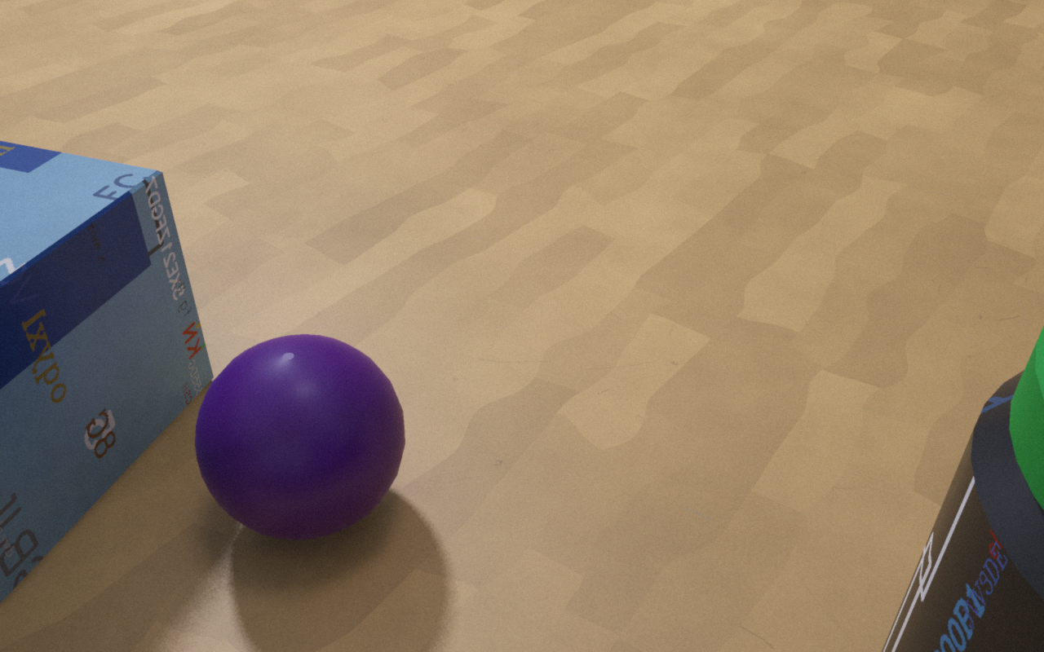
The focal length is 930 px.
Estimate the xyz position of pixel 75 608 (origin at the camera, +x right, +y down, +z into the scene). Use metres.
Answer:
(-0.102, 0.064, 0.211)

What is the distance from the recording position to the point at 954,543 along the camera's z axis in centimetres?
14.0

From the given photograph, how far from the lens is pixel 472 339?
292mm

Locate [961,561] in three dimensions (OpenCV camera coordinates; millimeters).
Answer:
(65, 35, 137)

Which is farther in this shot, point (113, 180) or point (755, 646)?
point (113, 180)

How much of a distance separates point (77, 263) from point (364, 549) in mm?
95

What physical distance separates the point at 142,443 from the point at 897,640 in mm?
190

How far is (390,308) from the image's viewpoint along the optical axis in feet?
1.002

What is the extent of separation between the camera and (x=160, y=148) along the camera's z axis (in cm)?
39.7

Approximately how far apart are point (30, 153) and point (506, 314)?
14.4 cm

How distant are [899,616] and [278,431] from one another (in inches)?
5.03

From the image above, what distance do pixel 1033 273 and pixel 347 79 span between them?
31.5 centimetres

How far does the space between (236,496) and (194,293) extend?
12.8cm

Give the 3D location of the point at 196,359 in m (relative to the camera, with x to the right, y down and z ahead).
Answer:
(-0.093, 0.009, 0.265)

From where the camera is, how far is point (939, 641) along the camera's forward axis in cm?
14.3

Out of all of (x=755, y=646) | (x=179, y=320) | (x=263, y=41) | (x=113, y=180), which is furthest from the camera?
(x=263, y=41)

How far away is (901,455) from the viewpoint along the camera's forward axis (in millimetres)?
253

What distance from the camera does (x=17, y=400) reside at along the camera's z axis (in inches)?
8.02

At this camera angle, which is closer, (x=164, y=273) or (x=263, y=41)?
(x=164, y=273)

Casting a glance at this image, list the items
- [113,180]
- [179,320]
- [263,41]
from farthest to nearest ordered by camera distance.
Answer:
[263,41], [179,320], [113,180]

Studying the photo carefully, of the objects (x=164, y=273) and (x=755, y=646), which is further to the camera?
(x=164, y=273)

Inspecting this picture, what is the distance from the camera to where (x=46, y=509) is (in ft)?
0.720

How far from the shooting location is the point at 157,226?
9.33 inches
